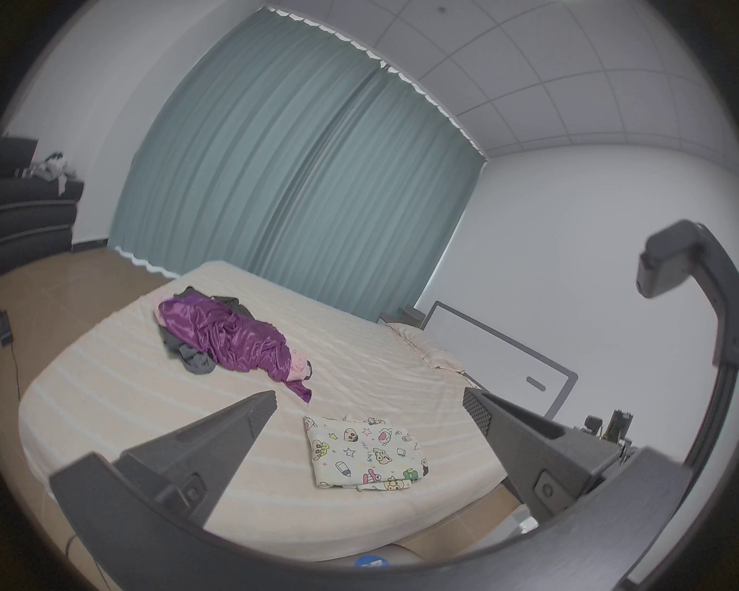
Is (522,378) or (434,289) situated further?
(434,289)

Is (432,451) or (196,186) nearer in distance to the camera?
(432,451)

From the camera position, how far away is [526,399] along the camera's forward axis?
102.0 cm

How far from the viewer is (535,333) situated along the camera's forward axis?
1.147 meters

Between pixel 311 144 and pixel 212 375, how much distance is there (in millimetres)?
1845

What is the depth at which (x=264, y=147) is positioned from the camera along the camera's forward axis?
4.330 feet

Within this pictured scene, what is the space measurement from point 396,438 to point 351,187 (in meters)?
1.861

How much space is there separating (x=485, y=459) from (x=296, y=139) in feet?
7.752

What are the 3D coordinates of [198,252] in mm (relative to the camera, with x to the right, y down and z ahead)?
(-1469, -377, 1387)

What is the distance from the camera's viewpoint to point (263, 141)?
1.299m

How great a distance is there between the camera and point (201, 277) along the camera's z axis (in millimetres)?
825

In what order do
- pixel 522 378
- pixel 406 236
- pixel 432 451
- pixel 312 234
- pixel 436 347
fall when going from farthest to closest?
pixel 406 236 > pixel 312 234 > pixel 436 347 > pixel 522 378 > pixel 432 451

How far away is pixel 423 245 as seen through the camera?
2.168m

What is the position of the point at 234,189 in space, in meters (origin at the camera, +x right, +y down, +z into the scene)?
(-1.116, -0.885, 1.348)

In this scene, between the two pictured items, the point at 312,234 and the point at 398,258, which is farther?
the point at 398,258

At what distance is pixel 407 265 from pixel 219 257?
1851mm

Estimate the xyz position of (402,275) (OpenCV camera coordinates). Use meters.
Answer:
(0.376, -0.222, 2.193)

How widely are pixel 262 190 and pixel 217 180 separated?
16.13 inches

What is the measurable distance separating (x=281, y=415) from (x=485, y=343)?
5.157 ft

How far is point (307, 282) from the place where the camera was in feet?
5.977

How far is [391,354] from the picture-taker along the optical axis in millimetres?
1229

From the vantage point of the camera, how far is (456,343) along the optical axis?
1686 millimetres

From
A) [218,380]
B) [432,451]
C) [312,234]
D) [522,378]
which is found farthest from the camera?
[312,234]
